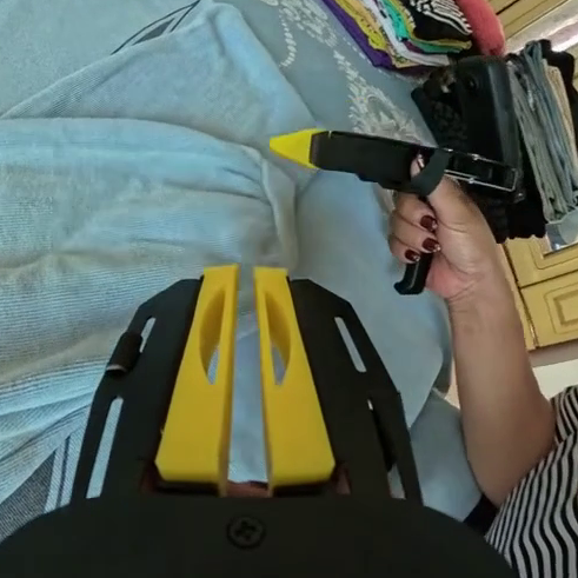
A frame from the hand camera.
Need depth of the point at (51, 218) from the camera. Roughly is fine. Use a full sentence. Seen from the camera, the point at (51, 218) lies at a depth of 16 cm.
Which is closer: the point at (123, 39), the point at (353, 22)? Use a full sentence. Out of the point at (123, 39) and the point at (353, 22), closest to the camera is the point at (123, 39).
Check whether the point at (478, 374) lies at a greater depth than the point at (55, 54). Yes.
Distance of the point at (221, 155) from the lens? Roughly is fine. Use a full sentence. In camera coordinates, the point at (221, 155) has a depth of 24 cm.
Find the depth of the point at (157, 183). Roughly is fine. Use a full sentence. The point at (157, 183) lies at roughly 21 cm from the camera.
